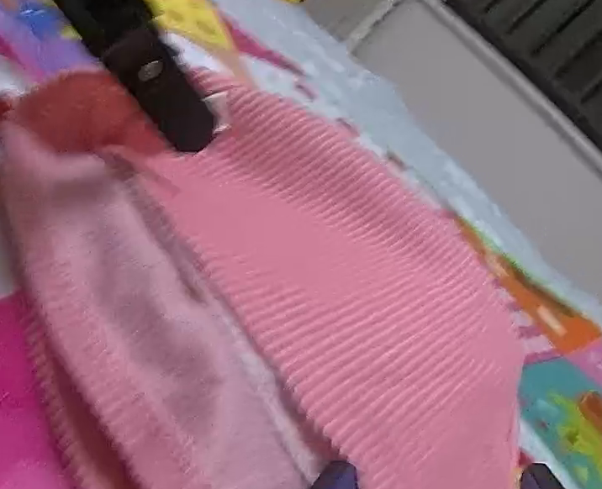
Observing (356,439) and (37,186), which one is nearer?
(356,439)

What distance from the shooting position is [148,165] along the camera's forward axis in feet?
0.633

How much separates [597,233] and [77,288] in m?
1.892

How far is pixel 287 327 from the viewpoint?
0.555 ft

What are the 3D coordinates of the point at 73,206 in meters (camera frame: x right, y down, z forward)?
(-0.067, -0.013, 0.176)

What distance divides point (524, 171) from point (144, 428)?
1.917 m

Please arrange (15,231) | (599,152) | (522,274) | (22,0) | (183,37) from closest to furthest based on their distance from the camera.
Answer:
(15,231), (22,0), (183,37), (522,274), (599,152)

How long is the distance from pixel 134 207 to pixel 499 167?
73.98 inches

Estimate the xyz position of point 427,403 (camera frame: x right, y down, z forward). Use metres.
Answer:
(0.036, 0.046, 0.173)

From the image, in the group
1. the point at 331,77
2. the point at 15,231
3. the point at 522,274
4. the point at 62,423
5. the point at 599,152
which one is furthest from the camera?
the point at 599,152

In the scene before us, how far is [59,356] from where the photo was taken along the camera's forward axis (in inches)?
5.93

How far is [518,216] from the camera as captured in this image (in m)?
1.895

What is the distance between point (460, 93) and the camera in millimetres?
1966

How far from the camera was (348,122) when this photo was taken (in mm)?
641

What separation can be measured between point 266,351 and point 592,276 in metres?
1.865

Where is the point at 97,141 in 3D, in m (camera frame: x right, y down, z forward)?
(-0.066, -0.034, 0.194)

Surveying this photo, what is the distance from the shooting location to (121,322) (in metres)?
0.158

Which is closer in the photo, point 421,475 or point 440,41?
point 421,475

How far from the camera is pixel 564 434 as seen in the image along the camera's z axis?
1.243ft

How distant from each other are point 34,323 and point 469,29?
2.032 metres

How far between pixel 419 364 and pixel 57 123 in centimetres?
13.7

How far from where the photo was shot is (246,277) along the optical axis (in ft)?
0.577
